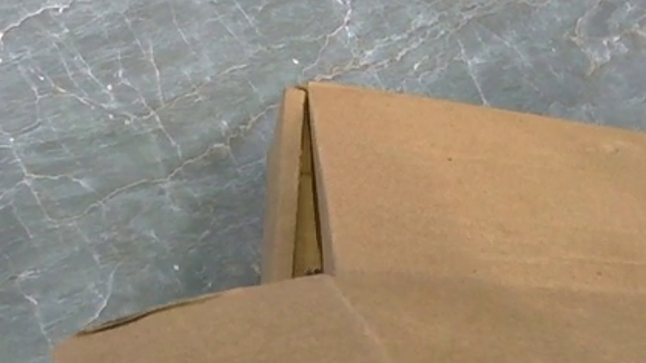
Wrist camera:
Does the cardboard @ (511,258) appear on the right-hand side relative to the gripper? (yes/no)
Yes.

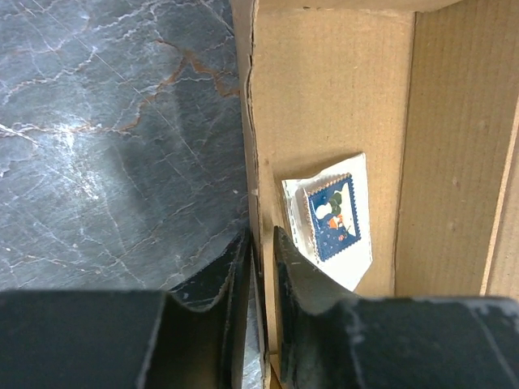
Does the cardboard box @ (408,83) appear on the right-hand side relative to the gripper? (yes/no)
Yes.

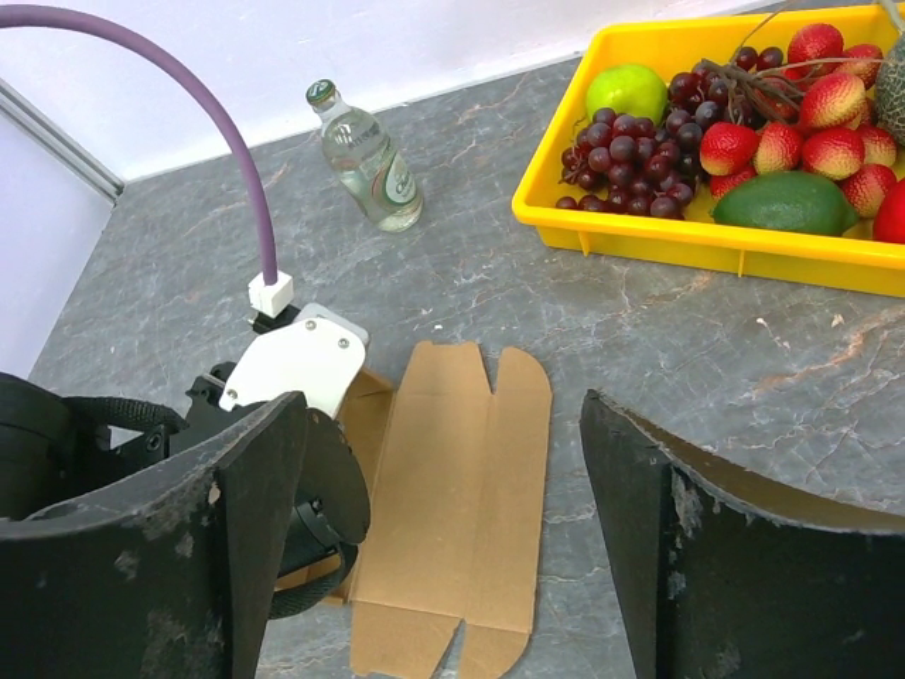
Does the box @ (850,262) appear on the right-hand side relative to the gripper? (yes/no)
Yes.

